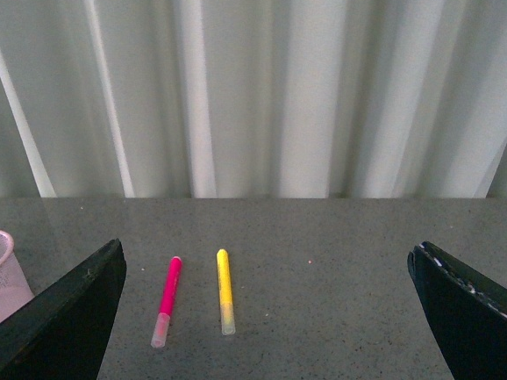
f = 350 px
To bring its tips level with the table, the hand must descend 28.7 centimetres.
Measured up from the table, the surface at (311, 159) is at 7.7 centimetres.
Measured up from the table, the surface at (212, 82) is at 21.8 centimetres.
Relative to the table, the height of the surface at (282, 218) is 0.0 centimetres.
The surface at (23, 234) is 0.0 centimetres above the table.
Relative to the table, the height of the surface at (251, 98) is 18.4 centimetres.
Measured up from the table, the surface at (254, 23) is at 30.1 centimetres.
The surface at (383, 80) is 21.3 centimetres above the table.
